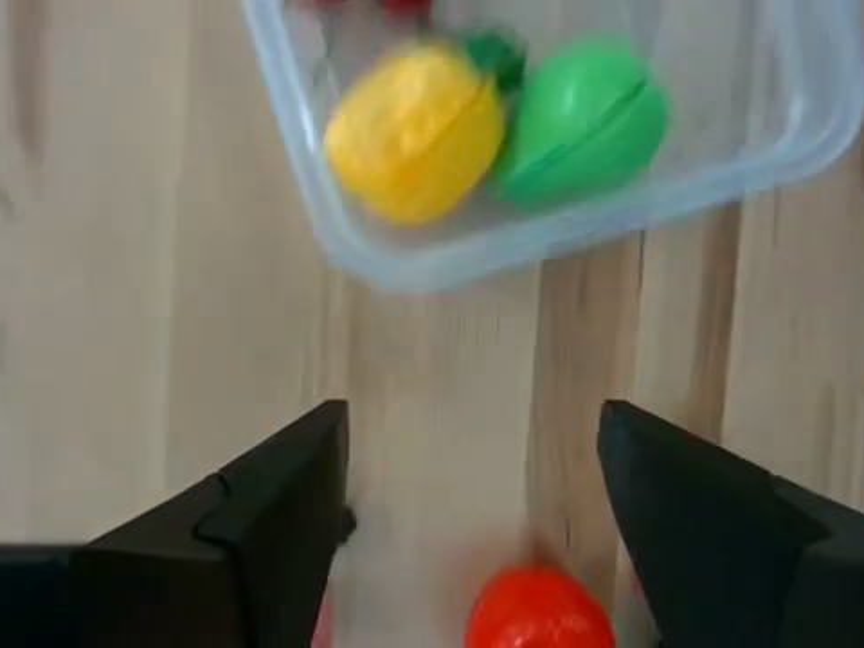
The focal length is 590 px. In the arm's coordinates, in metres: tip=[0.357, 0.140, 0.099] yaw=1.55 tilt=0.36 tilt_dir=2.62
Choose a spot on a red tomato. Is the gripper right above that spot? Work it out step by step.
Red tomato: at (533, 611)
Spot straight below the gripper: (407, 371)
Error right in the picture ≈ 0.043 m
Error up in the picture ≈ -0.085 m
Picture right, in the arm's axes = (cos(yaw), sin(yaw)) = (cos(1.55), sin(1.55)) = (0.021, 1.000)
Picture up, in the arm's axes = (-sin(yaw), cos(yaw)) = (-1.000, 0.021)
Move = error right × picture right + error up × picture up = 0.043 × (0.021, 1.000) + (-0.085) × (-1.000, 0.021) = (0.086, 0.041) m
New position = tip + move = (0.357, 0.140) + (0.086, 0.041) = (0.443, 0.181) m
Distance to move = √(0.086² + 0.041²) = 0.095 m
Lined up (within 0.02 m)? 0.095 ≥ 0.02, so no
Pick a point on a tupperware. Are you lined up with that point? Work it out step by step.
Tupperware: at (758, 62)
Spot straight below the gripper: (407, 371)
Error right in the picture ≈ 0.146 m
Error up in the picture ≈ 0.126 m
Picture right, in the arm's axes = (cos(yaw), sin(yaw)) = (cos(1.55), sin(1.55)) = (0.021, 1.000)
Picture up, in the arm's axes = (-sin(yaw), cos(yaw)) = (-1.000, 0.021)
Move = error right × picture right + error up × picture up = 0.146 × (0.021, 1.000) + 0.126 × (-1.000, 0.021) = (-0.123, 0.149) m
New position = tip + move = (0.357, 0.140) + (-0.123, 0.149) = (0.234, 0.289) m
Distance to move = √((-0.123)² + 0.149²) = 0.193 m
Lined up (within 0.02 m)? 0.193 ≥ 0.02, so no
